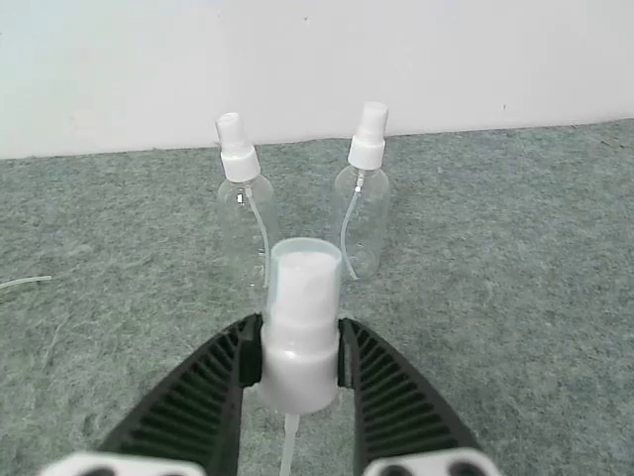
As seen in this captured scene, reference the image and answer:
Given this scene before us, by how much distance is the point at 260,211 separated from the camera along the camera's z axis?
0.27 m

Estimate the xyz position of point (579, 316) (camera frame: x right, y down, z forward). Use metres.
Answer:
(0.183, 0.056, 0.310)

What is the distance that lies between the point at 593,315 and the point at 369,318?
0.15 m

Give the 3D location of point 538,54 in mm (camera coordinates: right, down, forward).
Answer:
(210, -169, 419)

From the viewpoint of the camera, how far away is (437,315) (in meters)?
0.31

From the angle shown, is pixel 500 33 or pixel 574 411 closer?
pixel 574 411

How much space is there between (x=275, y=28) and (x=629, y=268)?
33.7 centimetres

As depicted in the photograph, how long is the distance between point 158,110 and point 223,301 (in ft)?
0.70

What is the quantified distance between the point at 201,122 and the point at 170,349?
235 millimetres

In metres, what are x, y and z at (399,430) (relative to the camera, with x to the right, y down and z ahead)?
(0.017, 0.038, 0.087)

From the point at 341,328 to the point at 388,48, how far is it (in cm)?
34.1

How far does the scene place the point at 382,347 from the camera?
0.11 m

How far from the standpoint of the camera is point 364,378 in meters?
0.10

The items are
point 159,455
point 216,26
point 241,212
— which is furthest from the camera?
point 216,26

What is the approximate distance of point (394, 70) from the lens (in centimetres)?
41.7

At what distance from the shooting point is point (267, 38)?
15.23 inches

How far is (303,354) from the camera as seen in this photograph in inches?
4.62

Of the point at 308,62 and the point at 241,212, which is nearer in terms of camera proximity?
the point at 241,212

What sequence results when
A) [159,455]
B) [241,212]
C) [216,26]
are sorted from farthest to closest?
[216,26], [241,212], [159,455]

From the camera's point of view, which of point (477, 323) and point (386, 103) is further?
point (386, 103)

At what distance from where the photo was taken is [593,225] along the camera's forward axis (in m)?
0.36

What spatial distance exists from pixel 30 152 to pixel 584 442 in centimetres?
51.8

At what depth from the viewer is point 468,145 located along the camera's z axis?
1.409ft
